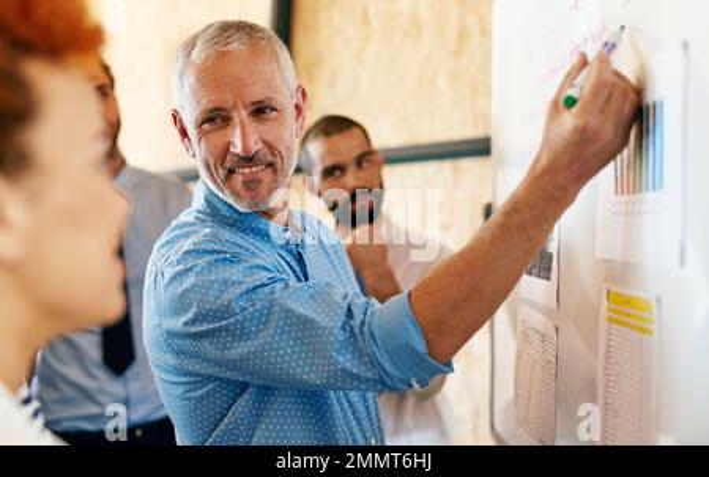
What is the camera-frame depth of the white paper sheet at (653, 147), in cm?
65.0
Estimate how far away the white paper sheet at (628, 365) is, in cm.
72.0
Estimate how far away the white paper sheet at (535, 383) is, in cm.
102.3
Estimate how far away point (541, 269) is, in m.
0.95
